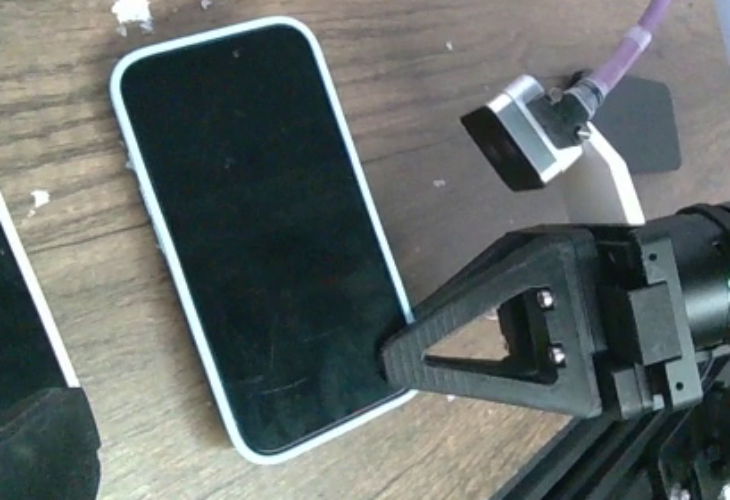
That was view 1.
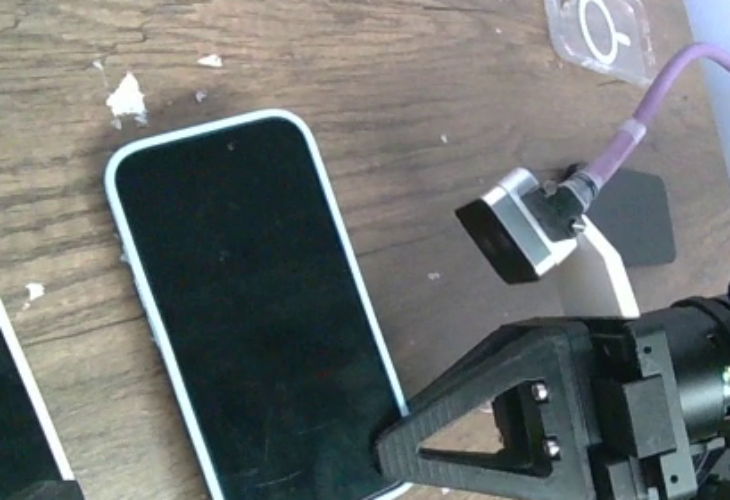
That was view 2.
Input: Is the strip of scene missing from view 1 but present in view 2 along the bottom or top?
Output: top
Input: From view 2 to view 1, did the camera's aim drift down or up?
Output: down
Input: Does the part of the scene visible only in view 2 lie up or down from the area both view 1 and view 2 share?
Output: up
